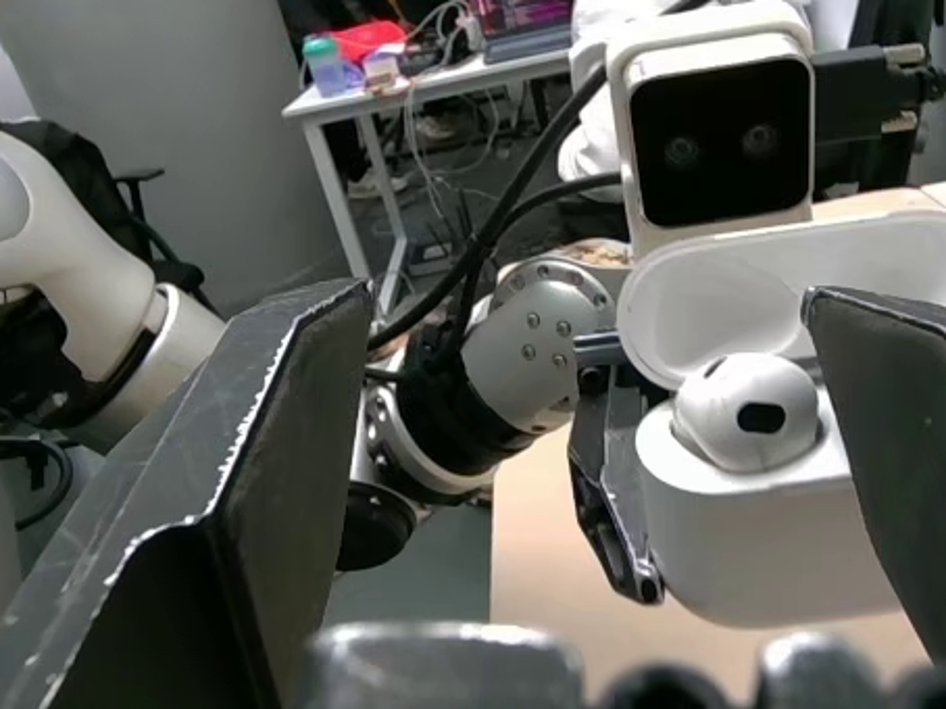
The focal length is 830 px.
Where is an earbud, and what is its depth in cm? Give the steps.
Location: (744, 411)
Edges: (674, 413), (817, 413)
Apparent size = 817 - 674 = 143 px
Physical size ≈ 2.4 cm
Depth = focal length × physical size / apparent size = 830 × 2.4 / 143 = 13.9 cm
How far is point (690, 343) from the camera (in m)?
0.167
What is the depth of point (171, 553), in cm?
5.8
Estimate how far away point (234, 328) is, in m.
0.079
